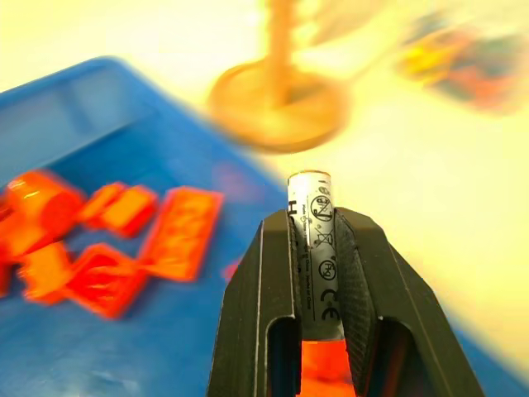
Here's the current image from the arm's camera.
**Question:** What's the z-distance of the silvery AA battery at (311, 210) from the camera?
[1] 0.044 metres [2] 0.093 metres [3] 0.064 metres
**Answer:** 2

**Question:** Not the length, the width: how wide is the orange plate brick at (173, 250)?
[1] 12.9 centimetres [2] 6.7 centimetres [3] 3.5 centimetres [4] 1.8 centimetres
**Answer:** 3

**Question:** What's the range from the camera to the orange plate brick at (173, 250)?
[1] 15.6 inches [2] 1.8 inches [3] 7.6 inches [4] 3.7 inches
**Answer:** 3

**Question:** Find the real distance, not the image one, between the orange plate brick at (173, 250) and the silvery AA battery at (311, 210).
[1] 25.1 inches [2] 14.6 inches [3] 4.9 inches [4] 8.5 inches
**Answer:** 3

